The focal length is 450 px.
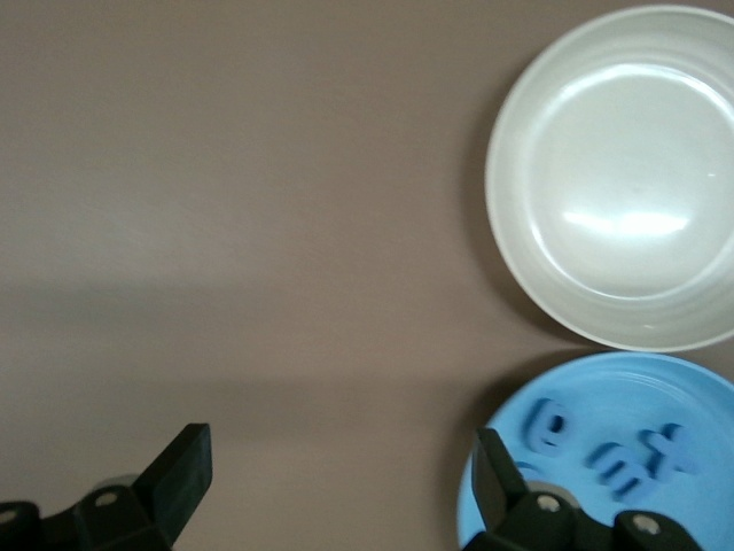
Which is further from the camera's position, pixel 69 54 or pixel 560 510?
pixel 69 54

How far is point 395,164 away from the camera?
0.279 m

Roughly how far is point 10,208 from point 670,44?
42.3cm

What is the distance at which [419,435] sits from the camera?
0.284 meters

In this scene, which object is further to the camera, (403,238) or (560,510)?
(403,238)

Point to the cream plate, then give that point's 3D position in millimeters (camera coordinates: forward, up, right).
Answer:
(516, 172), at (268, 65, 88)

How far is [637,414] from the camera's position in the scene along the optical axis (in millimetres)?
277

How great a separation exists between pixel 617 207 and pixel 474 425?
0.535ft

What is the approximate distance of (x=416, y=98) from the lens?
278mm

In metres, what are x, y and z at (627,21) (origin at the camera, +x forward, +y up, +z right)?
(0.255, 0.150, 0.149)

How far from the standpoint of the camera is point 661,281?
273 millimetres

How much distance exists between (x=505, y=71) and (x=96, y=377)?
1.071 feet

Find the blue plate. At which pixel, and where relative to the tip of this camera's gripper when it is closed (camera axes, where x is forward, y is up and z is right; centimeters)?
(700,385), offset (9.7, 0.0, 20.6)

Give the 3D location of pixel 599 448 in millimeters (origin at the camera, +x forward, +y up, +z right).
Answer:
(279, -106, 144)

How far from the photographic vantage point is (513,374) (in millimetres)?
282

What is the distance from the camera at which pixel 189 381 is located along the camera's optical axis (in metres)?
0.286

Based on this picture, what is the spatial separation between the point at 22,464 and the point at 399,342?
0.261 meters

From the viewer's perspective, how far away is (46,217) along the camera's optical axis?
28.5cm
